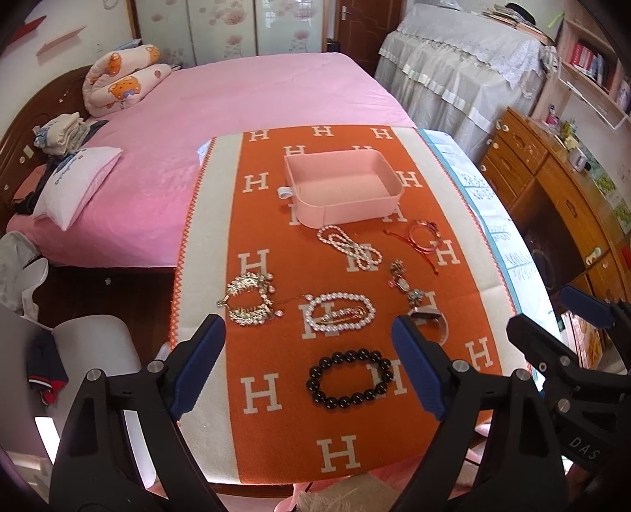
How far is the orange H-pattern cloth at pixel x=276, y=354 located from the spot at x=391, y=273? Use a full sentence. From the orange H-pattern cloth at pixel x=276, y=354 to the spot at x=391, y=273 it is 0.192 metres.
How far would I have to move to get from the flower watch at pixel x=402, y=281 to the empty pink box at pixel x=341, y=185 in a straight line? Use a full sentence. The empty pink box at pixel x=341, y=185 lies at a distance from the flower watch at pixel x=402, y=281 of about 0.204 metres.
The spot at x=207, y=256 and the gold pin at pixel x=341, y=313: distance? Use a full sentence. The spot at x=207, y=256 and the gold pin at pixel x=341, y=313 are 0.210 metres apart.
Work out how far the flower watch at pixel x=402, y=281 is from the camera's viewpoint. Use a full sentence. The camera is separated from the flower watch at pixel x=402, y=281 by 0.321 metres.
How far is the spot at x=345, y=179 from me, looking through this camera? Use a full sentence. In this image, the depth of the spot at x=345, y=179 is roughly 0.433 metres.
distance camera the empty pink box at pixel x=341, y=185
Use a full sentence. The empty pink box at pixel x=341, y=185 appears at a camera distance of 0.425 metres.
